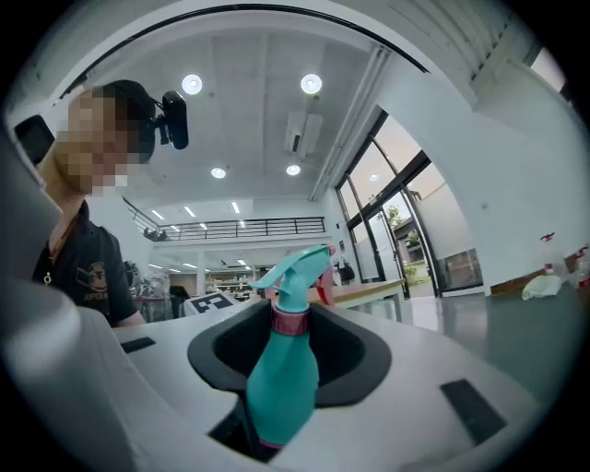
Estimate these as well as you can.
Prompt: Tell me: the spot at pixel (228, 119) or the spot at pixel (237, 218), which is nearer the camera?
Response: The spot at pixel (228, 119)

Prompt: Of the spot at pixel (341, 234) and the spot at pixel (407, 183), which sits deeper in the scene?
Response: The spot at pixel (341, 234)

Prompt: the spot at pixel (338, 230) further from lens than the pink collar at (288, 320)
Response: Yes

